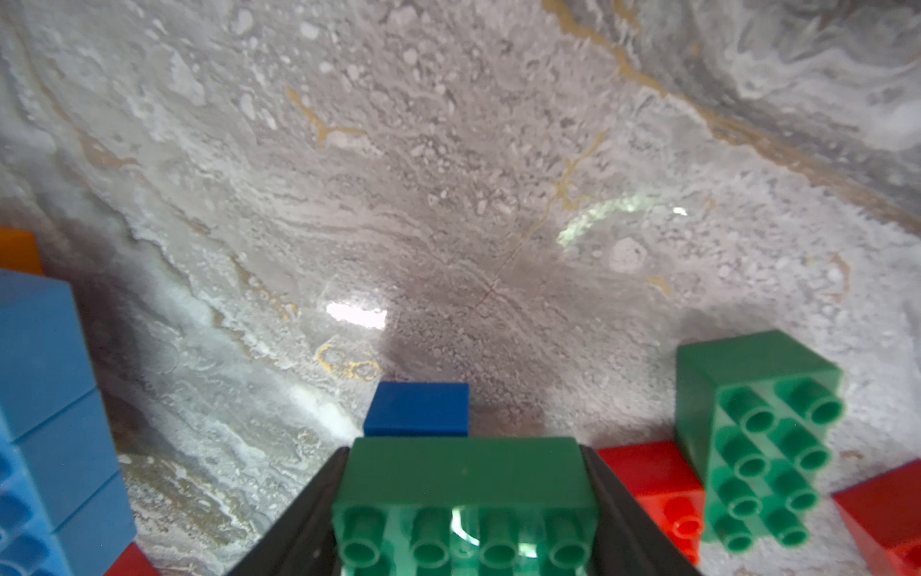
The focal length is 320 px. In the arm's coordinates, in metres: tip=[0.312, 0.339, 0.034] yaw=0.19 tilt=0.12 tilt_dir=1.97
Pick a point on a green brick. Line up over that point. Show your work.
Green brick: pixel (446, 507)
Spot straight below the gripper: (463, 466)
Error right in the picture ~ -0.003 m
Error up in the picture ~ 0.009 m (as if seen from straight overhead; perspective puts the point's pixel below the landing spot)
Picture right, in the arm's axes = (cos(yaw), sin(yaw)) = (cos(0.19), sin(0.19)) = (0.982, 0.189)
Picture up, in the arm's axes = (-sin(yaw), cos(yaw)) = (-0.189, 0.982)
Move = error right * picture right + error up * picture up = -0.003 * (0.982, 0.189) + 0.009 * (-0.189, 0.982) = (-0.005, 0.008) m
New position = tip + move = (0.312, 0.339) + (-0.005, 0.008) = (0.307, 0.347) m
Length of the move = sqrt((-0.005)**2 + 0.008**2) = 0.009 m
Lined up to begin with (within 0.02 m)? 0.009 < 0.02, so yes
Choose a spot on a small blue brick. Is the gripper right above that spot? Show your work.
Small blue brick: pixel (414, 409)
Spot straight below the gripper: (463, 466)
Error right in the picture ~ -0.016 m
Error up in the picture ~ 0.010 m
Picture right, in the arm's axes = (cos(yaw), sin(yaw)) = (cos(0.19), sin(0.19)) = (0.982, 0.189)
Picture up, in the arm's axes = (-sin(yaw), cos(yaw)) = (-0.189, 0.982)
Move = error right * picture right + error up * picture up = -0.016 * (0.982, 0.189) + 0.010 * (-0.189, 0.982) = (-0.018, 0.007) m
New position = tip + move = (0.312, 0.339) + (-0.018, 0.007) = (0.294, 0.346) m
Length of the move = sqrt((-0.018)**2 + 0.007**2) = 0.019 m
Lined up (within 0.02 m)? 0.019 < 0.02, so yes
